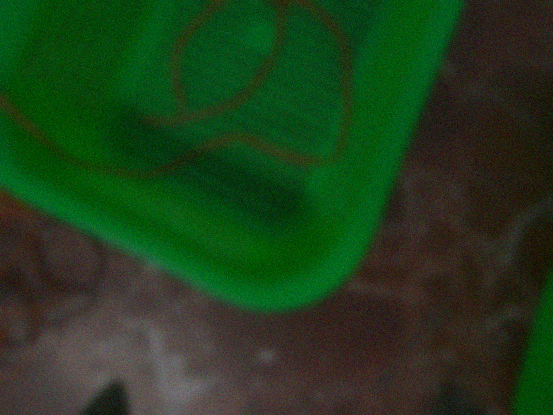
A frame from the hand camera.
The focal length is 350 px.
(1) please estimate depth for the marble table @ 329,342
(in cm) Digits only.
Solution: 29
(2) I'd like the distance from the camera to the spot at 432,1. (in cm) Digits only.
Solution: 22
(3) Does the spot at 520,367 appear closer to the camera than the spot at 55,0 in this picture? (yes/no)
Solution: No
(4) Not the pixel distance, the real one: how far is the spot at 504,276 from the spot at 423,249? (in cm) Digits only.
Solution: 7
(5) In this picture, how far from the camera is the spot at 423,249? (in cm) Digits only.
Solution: 29
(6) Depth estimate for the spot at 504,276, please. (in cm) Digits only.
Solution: 29
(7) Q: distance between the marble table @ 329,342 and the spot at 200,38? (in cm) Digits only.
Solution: 27
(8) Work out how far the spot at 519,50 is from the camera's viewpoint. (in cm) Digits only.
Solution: 30
